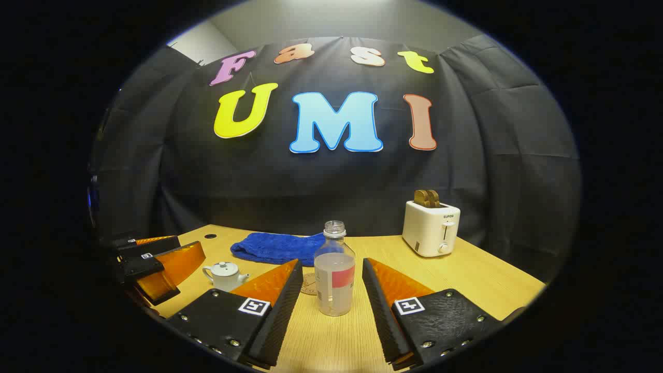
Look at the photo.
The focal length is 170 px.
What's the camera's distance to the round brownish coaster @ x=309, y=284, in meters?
0.303
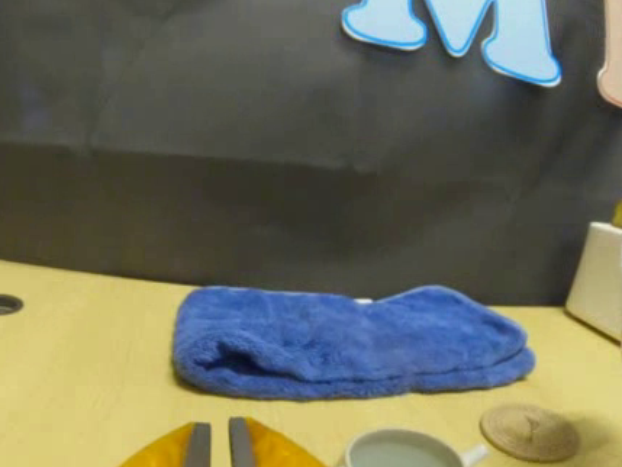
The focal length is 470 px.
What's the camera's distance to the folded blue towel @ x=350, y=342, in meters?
0.416
